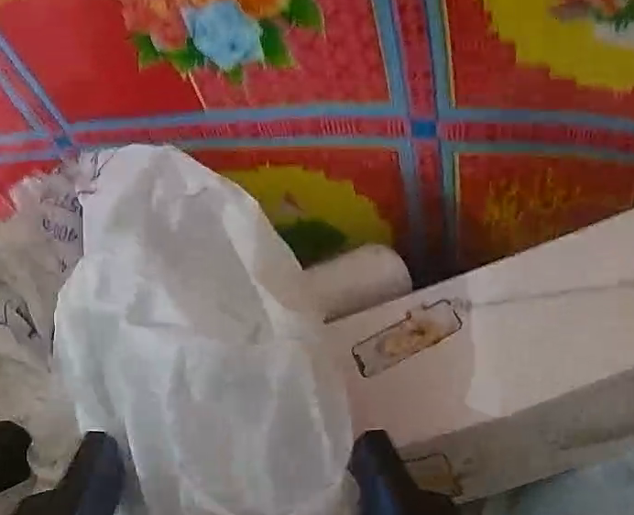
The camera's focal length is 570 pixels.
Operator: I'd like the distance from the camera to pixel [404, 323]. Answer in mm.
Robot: I'd say 164 millimetres.
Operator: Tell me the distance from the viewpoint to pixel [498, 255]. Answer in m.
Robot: Somewhere near 0.216 metres.
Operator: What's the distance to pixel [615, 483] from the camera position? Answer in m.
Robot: Roughly 0.135 metres.
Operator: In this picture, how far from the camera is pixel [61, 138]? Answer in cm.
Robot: Around 21.5 centimetres.
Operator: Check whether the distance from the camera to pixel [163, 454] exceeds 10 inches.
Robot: No
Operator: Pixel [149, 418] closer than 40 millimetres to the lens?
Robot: No
